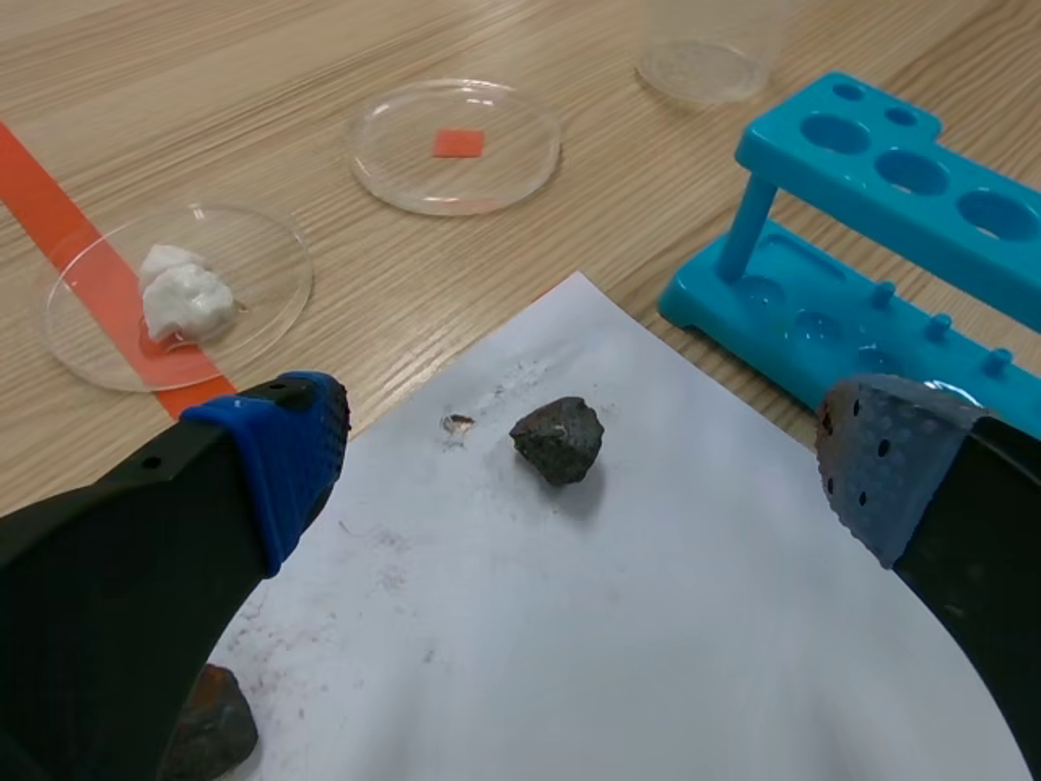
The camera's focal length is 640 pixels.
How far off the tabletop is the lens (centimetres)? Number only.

17.0

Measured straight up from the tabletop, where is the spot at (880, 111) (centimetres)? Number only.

7.3

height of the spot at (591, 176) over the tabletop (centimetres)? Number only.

0.0

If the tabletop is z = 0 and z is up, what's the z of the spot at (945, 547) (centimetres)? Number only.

8.6

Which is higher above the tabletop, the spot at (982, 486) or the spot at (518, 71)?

spot at (982, 486)

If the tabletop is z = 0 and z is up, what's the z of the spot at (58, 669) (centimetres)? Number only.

10.6

